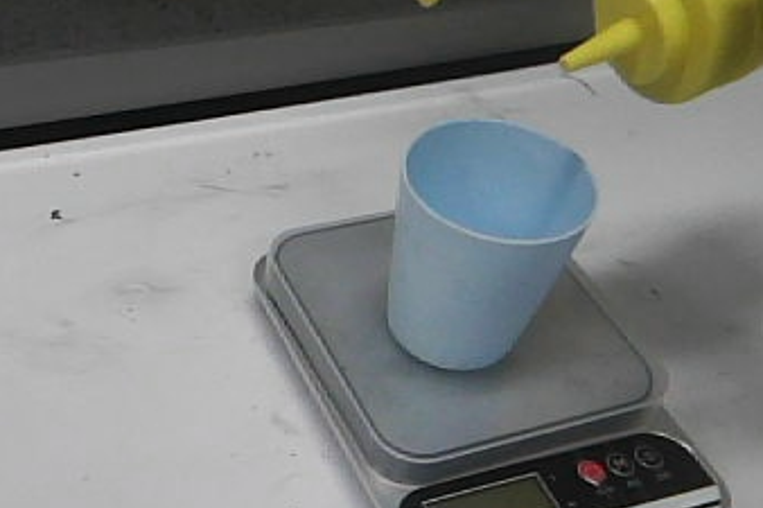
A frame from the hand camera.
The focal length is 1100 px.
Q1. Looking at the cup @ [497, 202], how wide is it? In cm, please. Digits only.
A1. 6.8

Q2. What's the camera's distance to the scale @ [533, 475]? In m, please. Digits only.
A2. 0.457

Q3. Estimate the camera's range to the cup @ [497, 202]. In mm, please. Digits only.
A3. 458

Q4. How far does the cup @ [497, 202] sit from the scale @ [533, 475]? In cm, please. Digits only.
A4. 11.4

